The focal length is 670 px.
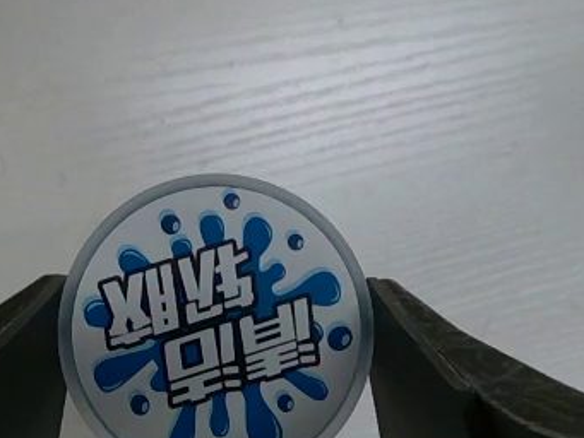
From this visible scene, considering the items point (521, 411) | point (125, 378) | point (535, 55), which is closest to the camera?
point (521, 411)

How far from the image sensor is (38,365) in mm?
116

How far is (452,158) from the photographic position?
228 mm

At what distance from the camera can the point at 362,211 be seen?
0.731 feet

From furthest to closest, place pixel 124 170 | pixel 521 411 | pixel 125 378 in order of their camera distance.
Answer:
pixel 124 170, pixel 125 378, pixel 521 411

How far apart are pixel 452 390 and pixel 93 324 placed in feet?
0.22

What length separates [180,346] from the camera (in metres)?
0.12

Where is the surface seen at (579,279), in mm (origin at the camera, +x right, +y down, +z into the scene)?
(97, 21, 233)

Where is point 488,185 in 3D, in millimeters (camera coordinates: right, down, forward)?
(66, -11, 229)

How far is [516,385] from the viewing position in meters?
0.09

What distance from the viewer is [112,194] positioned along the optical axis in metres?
0.21

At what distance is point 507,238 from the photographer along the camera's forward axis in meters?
0.23

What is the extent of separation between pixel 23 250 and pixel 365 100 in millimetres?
121

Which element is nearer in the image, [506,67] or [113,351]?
[113,351]

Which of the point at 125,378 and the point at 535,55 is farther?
the point at 535,55

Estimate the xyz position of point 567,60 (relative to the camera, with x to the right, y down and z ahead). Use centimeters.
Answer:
(9.4, -5.4, 23.5)

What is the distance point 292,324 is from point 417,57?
0.13 m

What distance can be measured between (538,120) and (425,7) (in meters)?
0.05

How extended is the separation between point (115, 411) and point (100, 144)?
0.369 ft

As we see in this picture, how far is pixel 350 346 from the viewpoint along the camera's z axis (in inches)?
5.05

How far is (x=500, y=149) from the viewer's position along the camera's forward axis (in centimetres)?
23.0

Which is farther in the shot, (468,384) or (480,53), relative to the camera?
(480,53)
